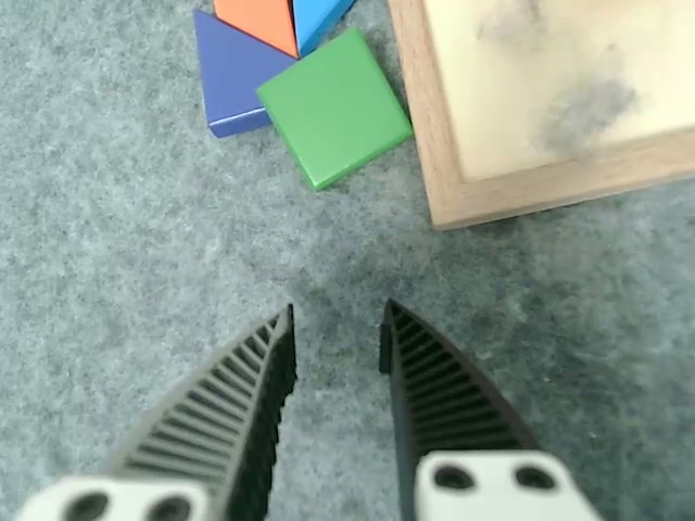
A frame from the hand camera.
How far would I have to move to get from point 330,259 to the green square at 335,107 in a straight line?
About 4.5 cm.

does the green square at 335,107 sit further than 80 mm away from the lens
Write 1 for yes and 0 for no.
1

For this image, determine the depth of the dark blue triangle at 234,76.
Roughly 16.0 cm.

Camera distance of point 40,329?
It's 17.4 cm away.

